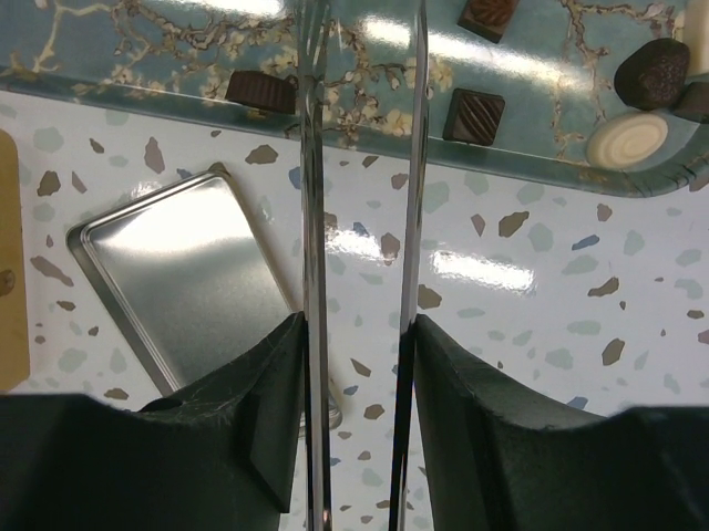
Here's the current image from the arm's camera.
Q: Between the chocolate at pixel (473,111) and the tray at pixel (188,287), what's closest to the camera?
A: The chocolate
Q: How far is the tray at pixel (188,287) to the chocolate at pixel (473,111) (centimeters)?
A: ~20.6cm
